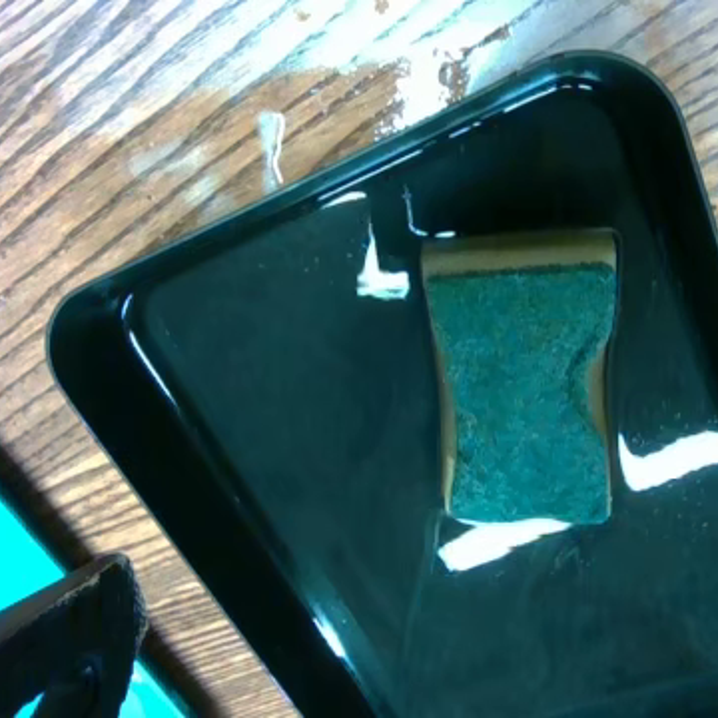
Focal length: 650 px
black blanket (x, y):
Not in this picture
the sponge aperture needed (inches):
1.9
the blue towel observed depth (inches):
Not visible
